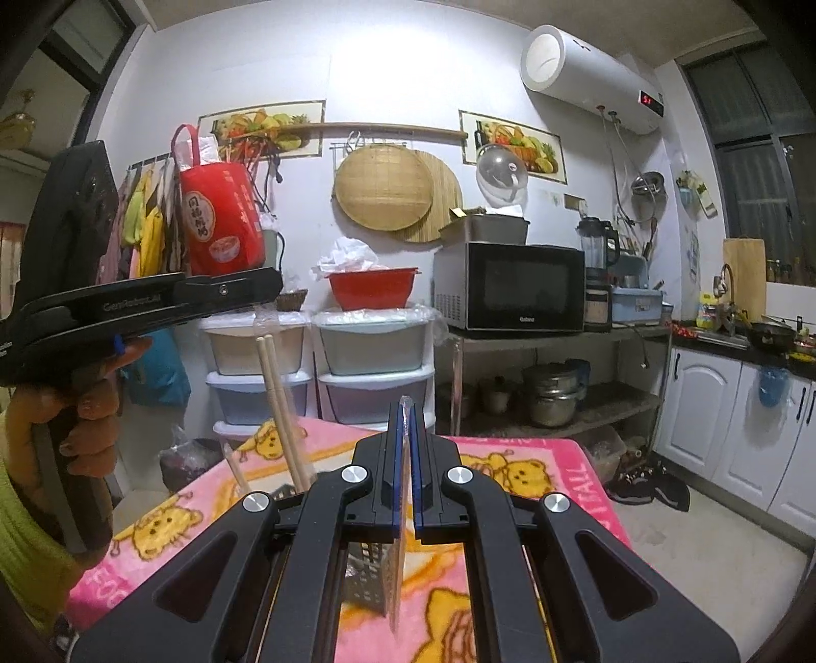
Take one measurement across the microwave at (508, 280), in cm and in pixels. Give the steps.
True size ≈ 25.6 cm
Edge pixels: (508, 331), (509, 244)
Size in the image = √((509 - 508)² + (331 - 244)²) = 87 px
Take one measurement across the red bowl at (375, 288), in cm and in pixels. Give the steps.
True size ≈ 23.6 cm
Edge pixels: (333, 291), (412, 287)
Size in the image = √((412 - 333)² + (291 - 287)²) = 79 px
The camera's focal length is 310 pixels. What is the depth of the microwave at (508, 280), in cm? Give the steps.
Depth = focal length · true size / size in the image = 310 · 25.6 / 87 = 91.2 cm
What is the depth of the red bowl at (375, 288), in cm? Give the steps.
Depth = focal length · true size / size in the image = 310 · 23.6 / 79 = 92.6 cm
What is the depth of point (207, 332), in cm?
79.7
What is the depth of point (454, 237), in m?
1.02
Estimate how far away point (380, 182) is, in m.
1.09
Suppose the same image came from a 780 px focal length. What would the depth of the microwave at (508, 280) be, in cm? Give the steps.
Depth = focal length · true size / size in the image = 780 · 25.6 / 87 = 229.5 cm
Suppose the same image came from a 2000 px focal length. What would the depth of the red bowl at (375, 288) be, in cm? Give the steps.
Depth = focal length · true size / size in the image = 2000 · 23.6 / 79 = 597.5 cm
